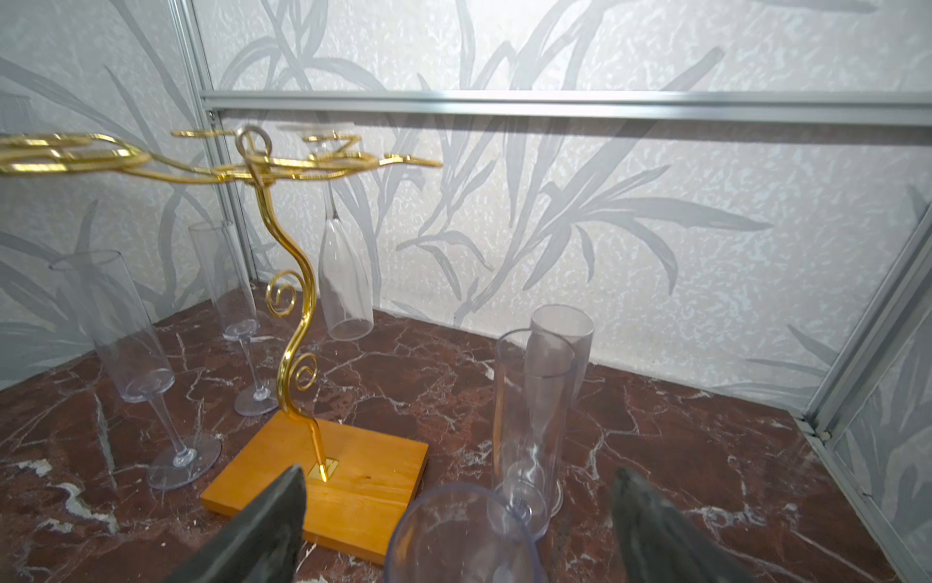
my fingertips and the standing flutes seen at (534, 403): how far apart? Reply in plain English.
About 10.1 centimetres straight-line.
